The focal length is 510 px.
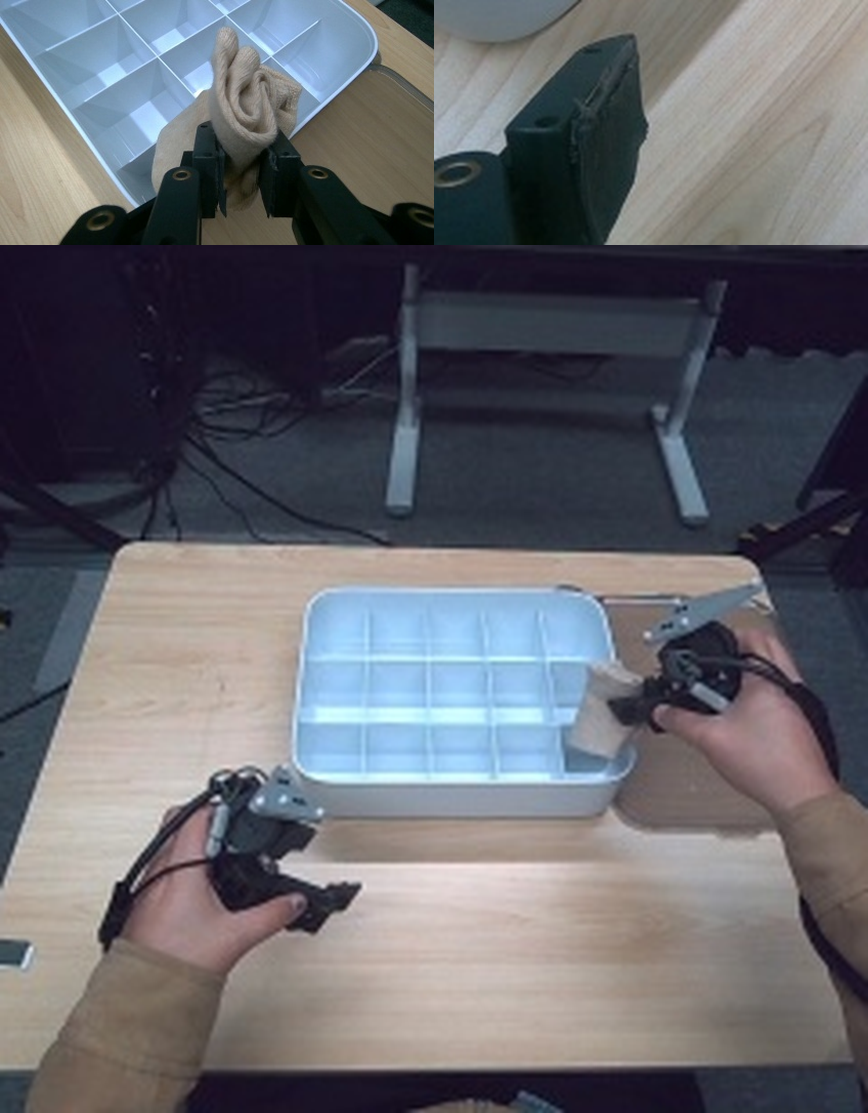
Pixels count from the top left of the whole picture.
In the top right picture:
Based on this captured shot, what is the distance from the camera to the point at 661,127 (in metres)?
0.17

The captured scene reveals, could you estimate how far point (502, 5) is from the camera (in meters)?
0.16

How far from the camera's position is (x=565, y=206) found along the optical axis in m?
0.07

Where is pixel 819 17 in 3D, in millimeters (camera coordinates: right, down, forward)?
(62, -39, 177)

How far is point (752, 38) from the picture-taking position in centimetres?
17.8

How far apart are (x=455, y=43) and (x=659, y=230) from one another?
0.311 feet

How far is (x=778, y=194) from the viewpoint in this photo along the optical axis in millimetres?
165

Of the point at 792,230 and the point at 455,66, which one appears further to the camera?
the point at 455,66

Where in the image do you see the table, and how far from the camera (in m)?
(824, 8), 0.178 m

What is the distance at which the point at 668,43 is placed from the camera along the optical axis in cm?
18.2

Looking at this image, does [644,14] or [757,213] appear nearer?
[757,213]

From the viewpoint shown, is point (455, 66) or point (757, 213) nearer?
point (757, 213)

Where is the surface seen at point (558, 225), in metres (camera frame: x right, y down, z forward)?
(-0.011, 0.013, 0.071)

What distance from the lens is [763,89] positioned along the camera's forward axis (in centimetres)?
17.4

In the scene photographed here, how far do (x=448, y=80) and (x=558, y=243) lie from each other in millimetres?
130

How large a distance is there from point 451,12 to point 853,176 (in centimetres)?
13.3

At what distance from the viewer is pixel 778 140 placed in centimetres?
16.9

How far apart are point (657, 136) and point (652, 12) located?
45 millimetres
